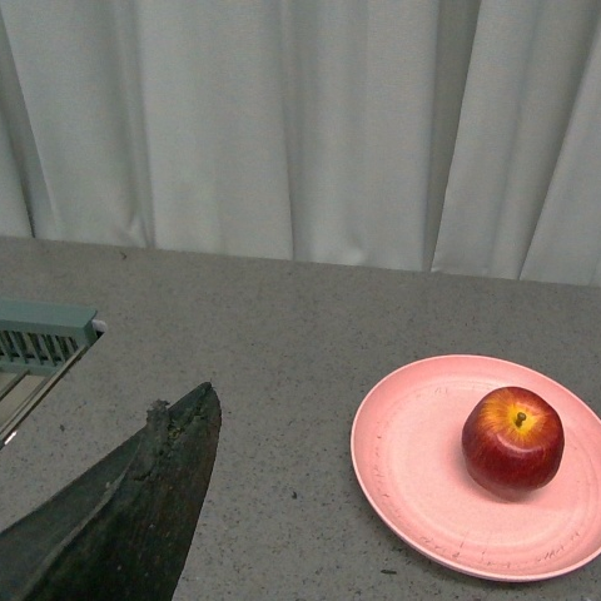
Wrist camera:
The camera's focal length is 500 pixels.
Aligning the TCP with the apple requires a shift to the right.
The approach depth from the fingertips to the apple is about 19.3 centimetres.
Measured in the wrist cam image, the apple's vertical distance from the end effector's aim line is 20.2 centimetres down.
